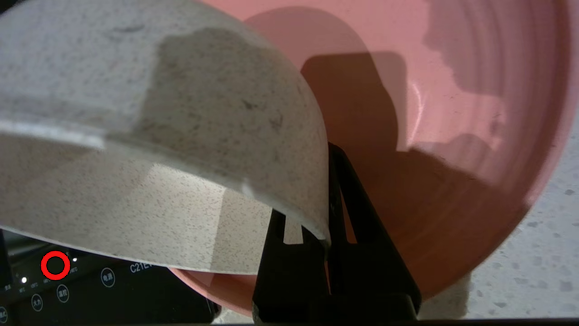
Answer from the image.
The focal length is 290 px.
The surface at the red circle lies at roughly 234 millimeters from the camera.
